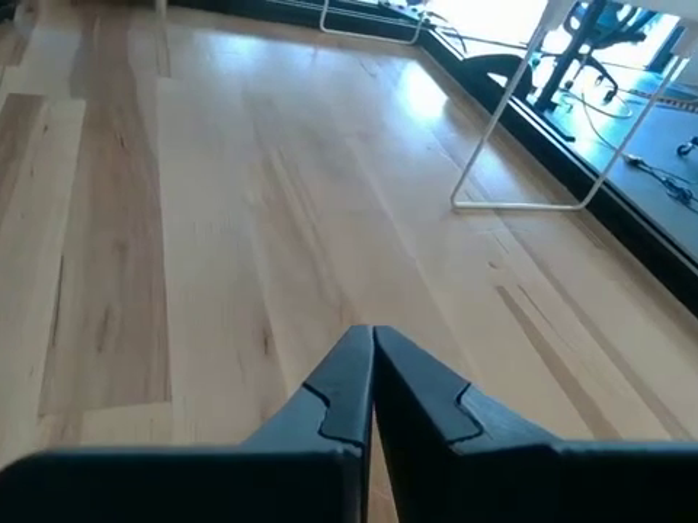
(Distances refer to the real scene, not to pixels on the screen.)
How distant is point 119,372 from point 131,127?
184mm

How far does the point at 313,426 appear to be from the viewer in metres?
0.061

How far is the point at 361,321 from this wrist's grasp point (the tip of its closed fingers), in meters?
0.119

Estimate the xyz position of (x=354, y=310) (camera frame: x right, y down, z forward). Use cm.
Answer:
(0.2, 2.4, 23.2)

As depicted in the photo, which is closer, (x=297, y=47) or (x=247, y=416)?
(x=247, y=416)

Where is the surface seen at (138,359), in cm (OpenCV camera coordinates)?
(-8.2, 3.8, 18.1)

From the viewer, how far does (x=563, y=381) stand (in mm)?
235

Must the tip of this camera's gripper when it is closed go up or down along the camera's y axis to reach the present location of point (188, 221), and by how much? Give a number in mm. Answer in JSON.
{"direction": "up", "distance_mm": 40}

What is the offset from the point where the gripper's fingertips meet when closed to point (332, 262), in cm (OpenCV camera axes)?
(-1.6, -1.8, 14.4)

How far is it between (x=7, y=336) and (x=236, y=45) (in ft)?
1.169

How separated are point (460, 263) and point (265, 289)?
0.122m

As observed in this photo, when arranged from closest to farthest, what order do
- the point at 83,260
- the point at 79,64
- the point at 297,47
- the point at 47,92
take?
the point at 83,260 < the point at 47,92 < the point at 79,64 < the point at 297,47

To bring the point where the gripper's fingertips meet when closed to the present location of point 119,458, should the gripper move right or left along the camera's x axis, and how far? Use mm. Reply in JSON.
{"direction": "left", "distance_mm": 23}

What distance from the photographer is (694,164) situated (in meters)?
3.160

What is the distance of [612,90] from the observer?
3548 mm

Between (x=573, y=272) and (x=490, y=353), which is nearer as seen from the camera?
(x=490, y=353)

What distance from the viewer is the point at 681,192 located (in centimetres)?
275.8

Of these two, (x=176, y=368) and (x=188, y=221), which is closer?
(x=176, y=368)

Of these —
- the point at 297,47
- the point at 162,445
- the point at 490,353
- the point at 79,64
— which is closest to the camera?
the point at 162,445

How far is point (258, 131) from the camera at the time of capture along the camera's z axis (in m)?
0.334

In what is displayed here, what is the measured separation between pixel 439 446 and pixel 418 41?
616mm

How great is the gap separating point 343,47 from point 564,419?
0.442 meters

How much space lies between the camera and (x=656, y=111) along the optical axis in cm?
382.7

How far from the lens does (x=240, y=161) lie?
11.82 inches

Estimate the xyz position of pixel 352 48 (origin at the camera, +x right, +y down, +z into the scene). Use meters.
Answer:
(0.004, -0.236, 0.520)

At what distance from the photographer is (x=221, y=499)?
0.111 ft

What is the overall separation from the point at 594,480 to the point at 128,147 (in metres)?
0.300
